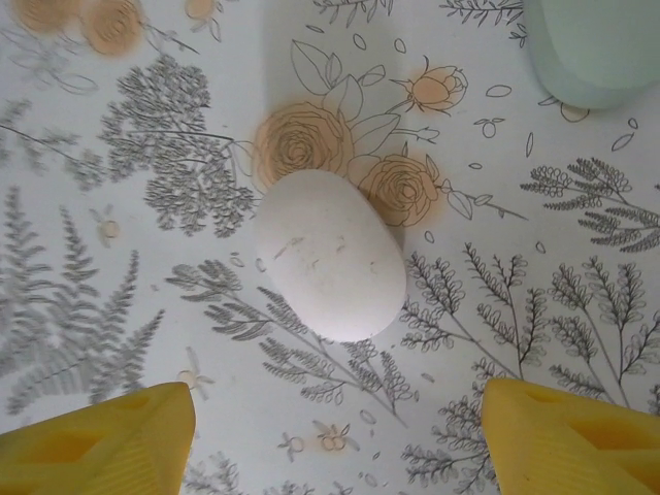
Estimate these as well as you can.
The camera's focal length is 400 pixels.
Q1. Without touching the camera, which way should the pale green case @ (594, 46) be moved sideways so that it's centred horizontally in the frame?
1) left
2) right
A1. 1) left

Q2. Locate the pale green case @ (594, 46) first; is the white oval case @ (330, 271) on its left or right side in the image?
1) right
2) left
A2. 2) left

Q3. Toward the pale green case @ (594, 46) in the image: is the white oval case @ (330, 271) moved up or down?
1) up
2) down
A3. 1) up

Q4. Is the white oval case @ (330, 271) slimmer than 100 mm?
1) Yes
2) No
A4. 1) Yes

